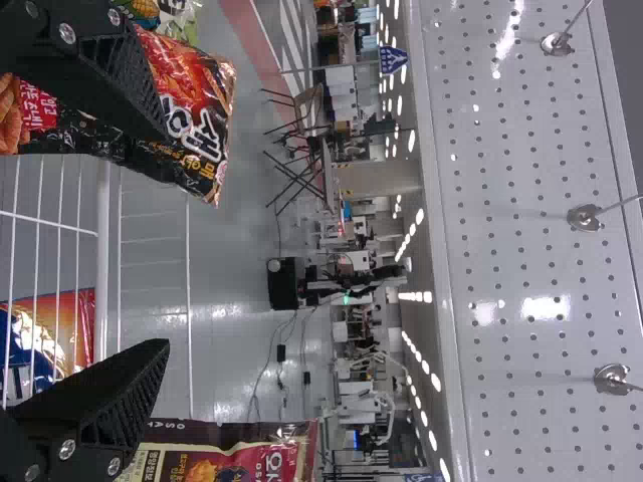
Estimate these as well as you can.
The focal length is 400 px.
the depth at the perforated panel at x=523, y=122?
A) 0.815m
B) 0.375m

B) 0.375m

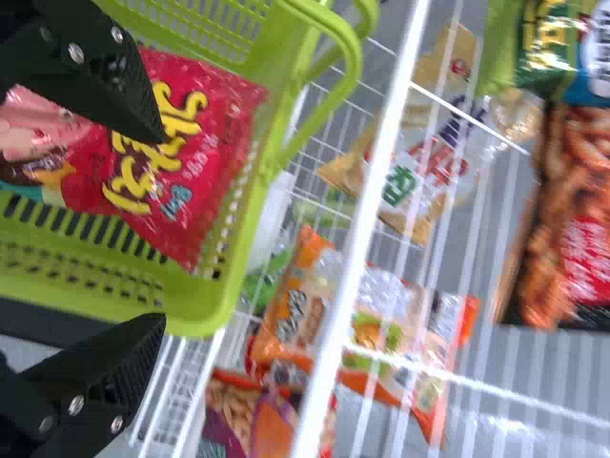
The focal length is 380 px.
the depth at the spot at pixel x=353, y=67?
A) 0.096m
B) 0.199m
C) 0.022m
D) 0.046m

B) 0.199m

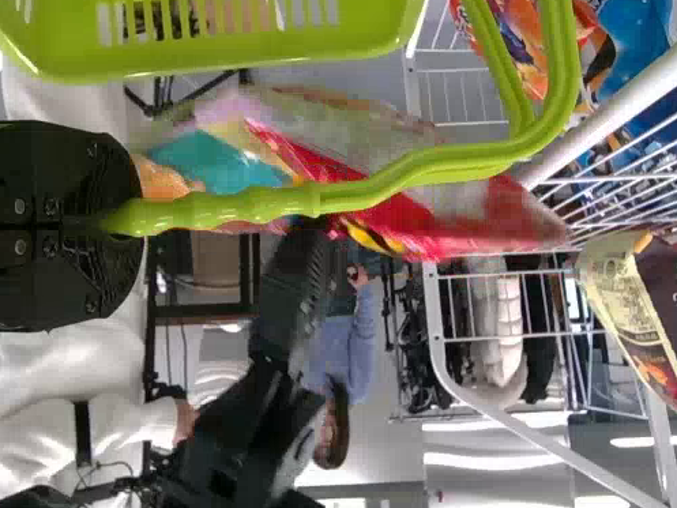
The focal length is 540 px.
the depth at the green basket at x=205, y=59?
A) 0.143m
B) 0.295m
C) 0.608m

B) 0.295m

